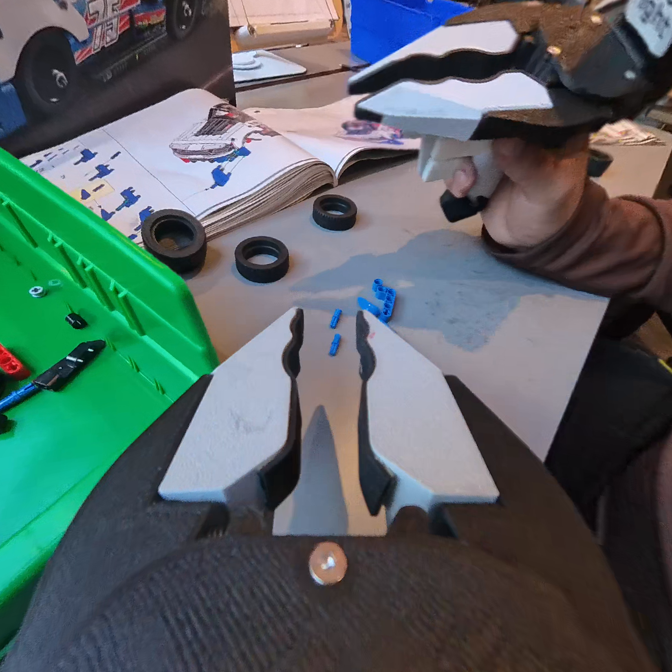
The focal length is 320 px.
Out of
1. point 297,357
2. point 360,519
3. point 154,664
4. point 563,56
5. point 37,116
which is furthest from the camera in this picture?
point 37,116

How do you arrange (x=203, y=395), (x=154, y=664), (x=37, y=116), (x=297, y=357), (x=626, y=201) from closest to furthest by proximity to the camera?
(x=154, y=664) → (x=203, y=395) → (x=297, y=357) → (x=626, y=201) → (x=37, y=116)

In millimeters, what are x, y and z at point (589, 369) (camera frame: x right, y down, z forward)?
(256, 35, 324)

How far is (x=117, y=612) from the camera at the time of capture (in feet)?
0.14

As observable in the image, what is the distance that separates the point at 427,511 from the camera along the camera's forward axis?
0.206ft

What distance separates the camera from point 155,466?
67 mm

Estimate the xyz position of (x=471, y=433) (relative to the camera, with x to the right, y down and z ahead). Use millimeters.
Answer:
(32, 24, 76)

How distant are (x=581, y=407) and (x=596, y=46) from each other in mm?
272

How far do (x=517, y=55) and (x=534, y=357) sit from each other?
190 millimetres

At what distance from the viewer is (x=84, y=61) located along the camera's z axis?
0.996 ft

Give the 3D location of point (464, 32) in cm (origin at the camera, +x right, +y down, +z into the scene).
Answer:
(7.2, -16.9, 18.1)

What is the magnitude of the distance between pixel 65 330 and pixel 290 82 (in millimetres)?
590

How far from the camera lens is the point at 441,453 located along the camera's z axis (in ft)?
0.23

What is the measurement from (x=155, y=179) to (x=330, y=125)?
27.5 centimetres

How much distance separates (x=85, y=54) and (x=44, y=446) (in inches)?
14.36

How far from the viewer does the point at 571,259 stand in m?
0.26

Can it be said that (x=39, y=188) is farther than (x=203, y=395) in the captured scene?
Yes

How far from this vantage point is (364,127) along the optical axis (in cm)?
47.4

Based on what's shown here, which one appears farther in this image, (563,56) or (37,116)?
(37,116)

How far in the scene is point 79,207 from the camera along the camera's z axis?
11.6cm

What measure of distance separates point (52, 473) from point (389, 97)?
251 mm

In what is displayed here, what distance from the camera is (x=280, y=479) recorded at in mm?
71

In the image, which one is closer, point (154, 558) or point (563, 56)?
point (154, 558)
